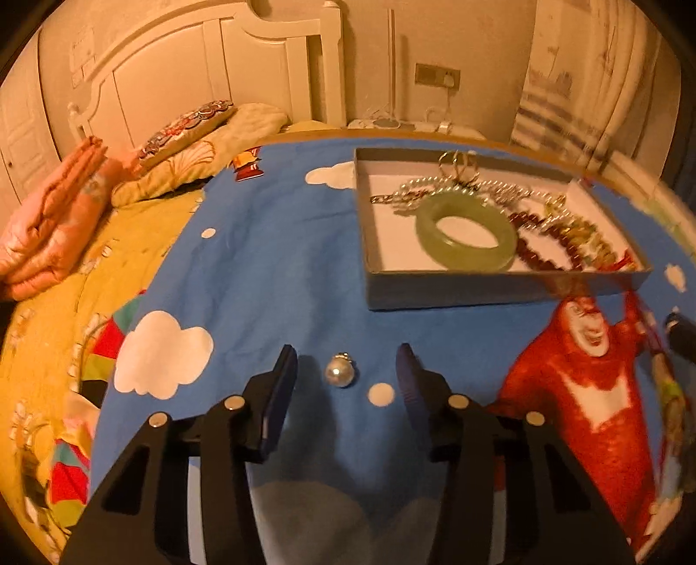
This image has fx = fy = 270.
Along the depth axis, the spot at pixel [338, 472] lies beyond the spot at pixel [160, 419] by 1.4 in.
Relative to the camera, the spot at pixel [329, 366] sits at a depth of 4.9 in.
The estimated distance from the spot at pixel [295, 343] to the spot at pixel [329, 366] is 1.1 in.
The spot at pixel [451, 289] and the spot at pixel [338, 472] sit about 4.3 in from each other.
